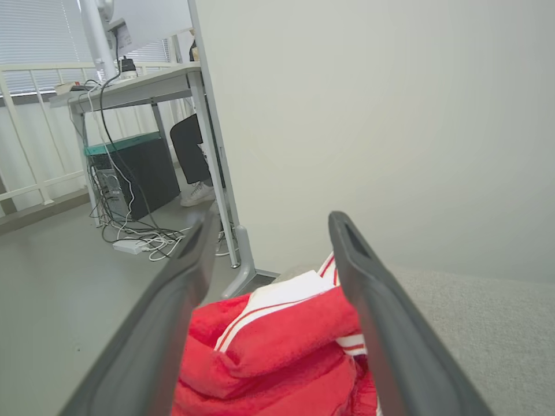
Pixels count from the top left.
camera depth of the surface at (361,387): 215 mm.
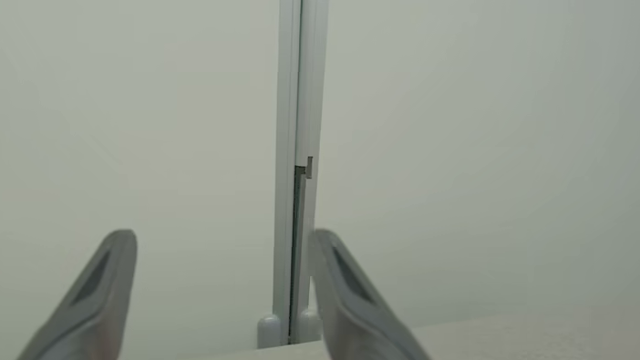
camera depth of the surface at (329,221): 707 mm.
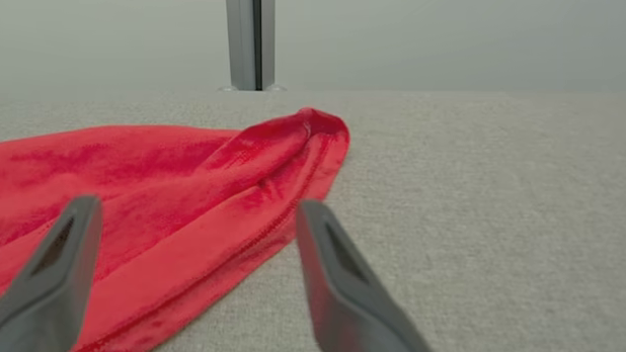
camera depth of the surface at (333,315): 85 mm.
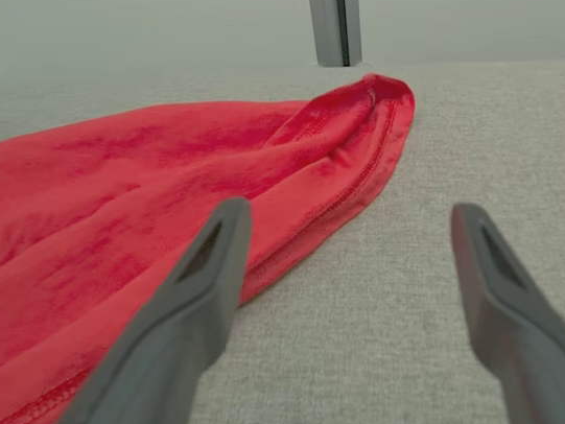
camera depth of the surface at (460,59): 638 mm.
